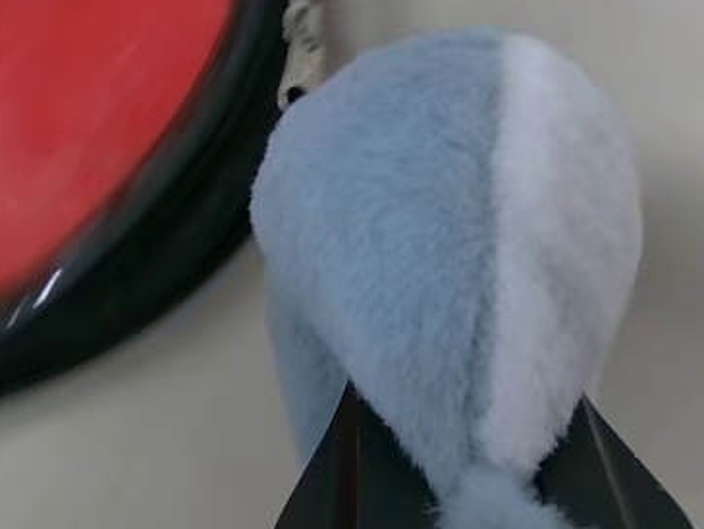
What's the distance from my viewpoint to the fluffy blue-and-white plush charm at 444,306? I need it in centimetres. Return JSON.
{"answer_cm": 6.5}
